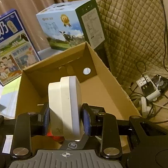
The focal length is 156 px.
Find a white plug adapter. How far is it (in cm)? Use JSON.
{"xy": [66, 106], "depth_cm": 12.6}
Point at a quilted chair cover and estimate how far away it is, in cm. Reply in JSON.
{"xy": [128, 26], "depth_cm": 73.3}
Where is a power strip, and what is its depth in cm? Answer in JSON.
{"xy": [149, 88], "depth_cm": 69.6}
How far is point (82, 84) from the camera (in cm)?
50.9
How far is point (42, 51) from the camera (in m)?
0.829
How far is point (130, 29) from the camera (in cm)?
74.4
